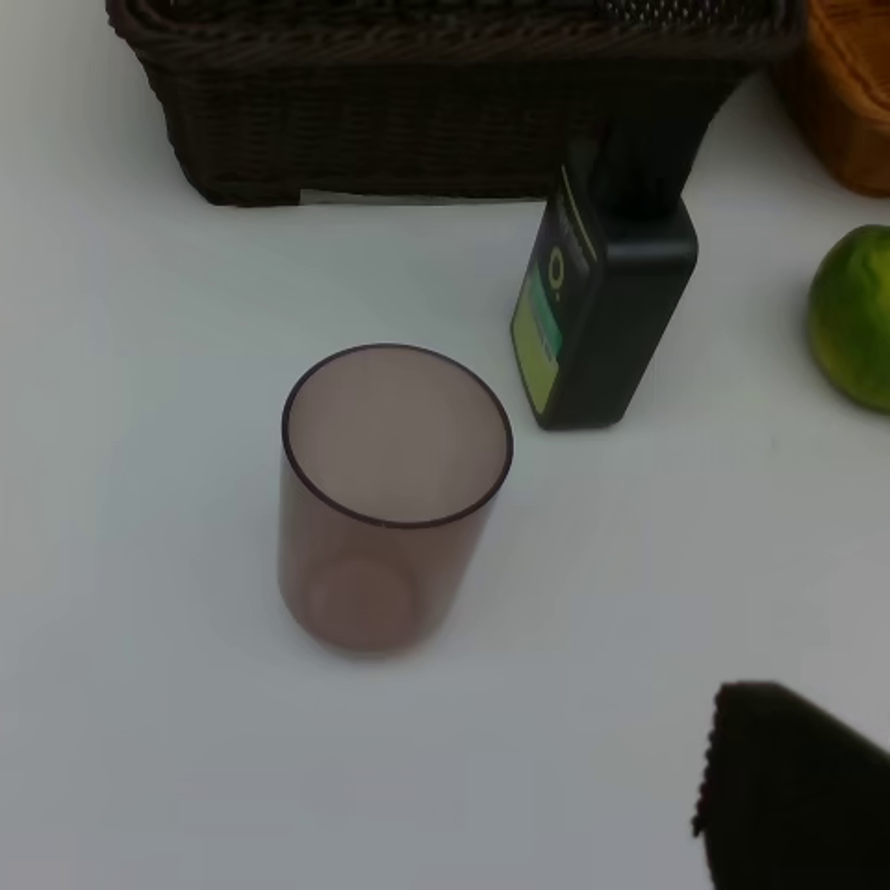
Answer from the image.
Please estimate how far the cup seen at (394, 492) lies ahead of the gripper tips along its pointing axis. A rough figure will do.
The approach depth from the fingertips to the cup seen at (394, 492) is about 0.26 m.
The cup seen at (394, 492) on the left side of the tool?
No
